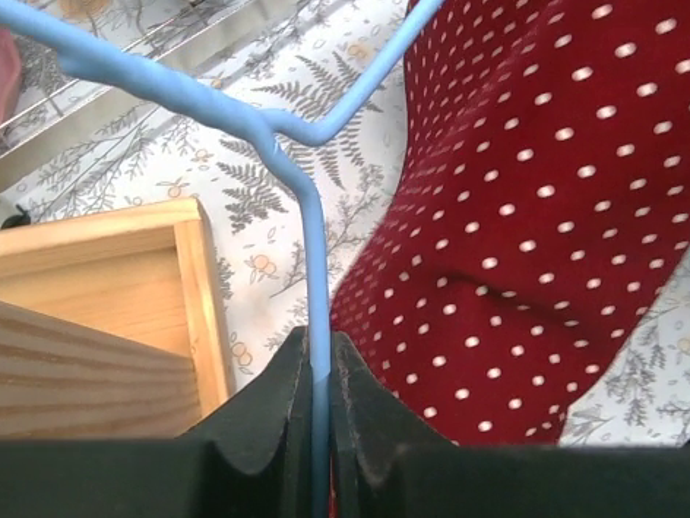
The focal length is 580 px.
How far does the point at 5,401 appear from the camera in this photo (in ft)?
0.368

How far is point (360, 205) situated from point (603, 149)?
0.255m

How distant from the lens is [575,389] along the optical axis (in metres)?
0.192

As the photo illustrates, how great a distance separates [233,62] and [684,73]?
0.340 m

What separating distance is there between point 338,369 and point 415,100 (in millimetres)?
232

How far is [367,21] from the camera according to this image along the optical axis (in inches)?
17.48

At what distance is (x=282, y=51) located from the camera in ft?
1.420

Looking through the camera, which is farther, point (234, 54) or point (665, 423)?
point (234, 54)

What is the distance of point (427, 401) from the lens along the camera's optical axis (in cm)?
19.4

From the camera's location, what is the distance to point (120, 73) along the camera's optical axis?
9.5cm

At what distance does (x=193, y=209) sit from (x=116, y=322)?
96 mm

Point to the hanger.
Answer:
(184, 91)

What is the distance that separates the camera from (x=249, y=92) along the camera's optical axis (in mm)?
423

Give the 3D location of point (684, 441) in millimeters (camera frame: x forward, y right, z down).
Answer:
(380, 225, 120)

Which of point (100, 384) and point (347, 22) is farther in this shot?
point (347, 22)

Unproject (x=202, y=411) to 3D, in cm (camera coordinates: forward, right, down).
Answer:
(31.4, -7.9, 8.5)

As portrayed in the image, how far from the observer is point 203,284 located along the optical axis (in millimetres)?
331

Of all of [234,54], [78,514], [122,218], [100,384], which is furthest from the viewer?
[234,54]
